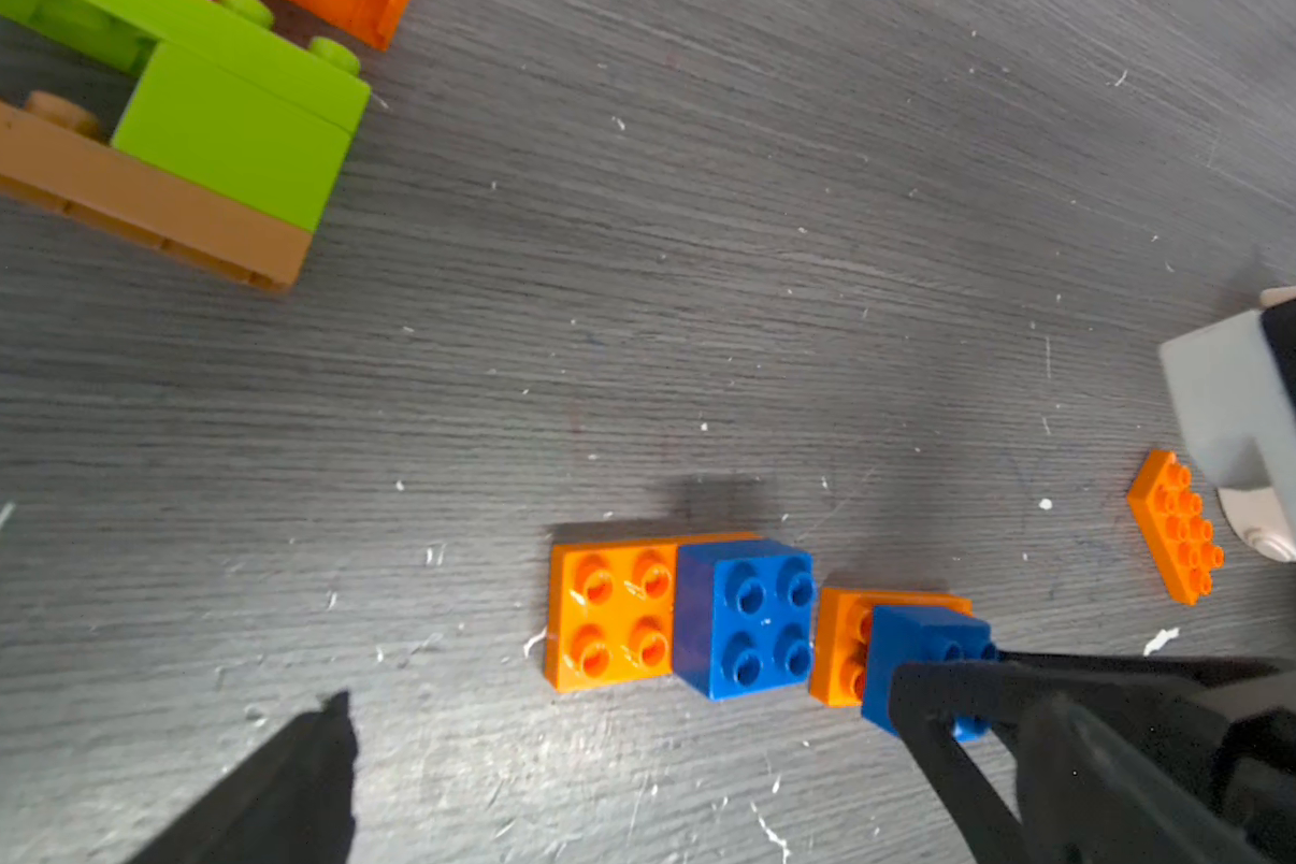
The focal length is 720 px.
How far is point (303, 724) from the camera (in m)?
0.09
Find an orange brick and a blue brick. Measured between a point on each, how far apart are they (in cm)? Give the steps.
Orange brick: pixel (1162, 493), depth ≈ 32.5 cm
Blue brick: pixel (746, 582), depth ≈ 17.5 cm
Gap across the image ≈ 20.4 cm
Depth gap = 32.5 − 17.5 = 15.0 cm
Straight-line distance = √(gap across the image² + depth gap²) = √(20.4² + 15.0²) = 25.3 cm
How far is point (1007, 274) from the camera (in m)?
0.29
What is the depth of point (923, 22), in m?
0.27
